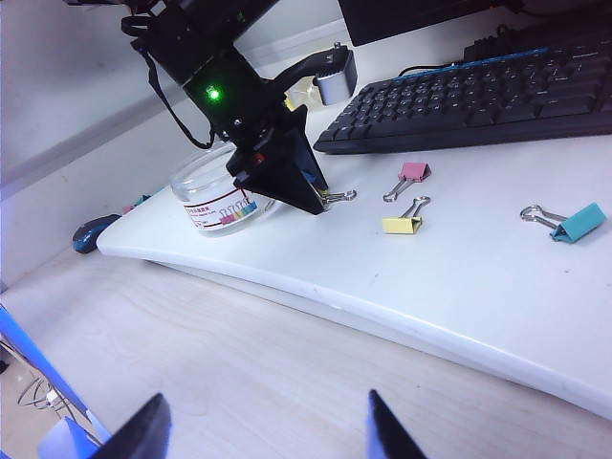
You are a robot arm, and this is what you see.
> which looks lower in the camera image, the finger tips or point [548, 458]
point [548, 458]
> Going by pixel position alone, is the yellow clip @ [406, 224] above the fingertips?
yes
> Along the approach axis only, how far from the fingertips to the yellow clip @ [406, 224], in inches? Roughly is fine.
8 in
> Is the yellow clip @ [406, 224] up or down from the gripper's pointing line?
down
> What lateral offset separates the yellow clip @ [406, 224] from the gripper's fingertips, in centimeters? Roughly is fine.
7 cm to the right
